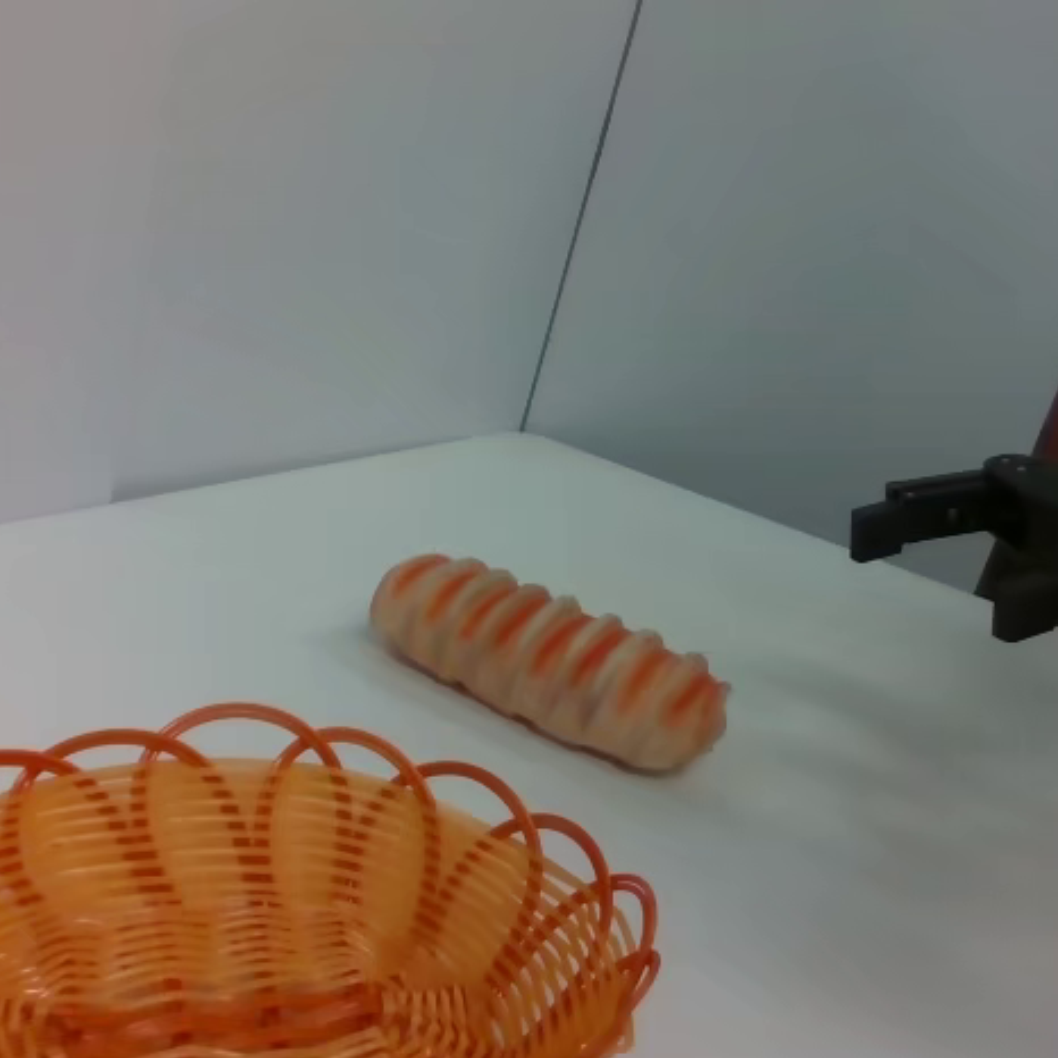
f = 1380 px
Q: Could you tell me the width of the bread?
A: about 52 mm
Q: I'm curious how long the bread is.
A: about 139 mm
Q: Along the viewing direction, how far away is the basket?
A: about 324 mm
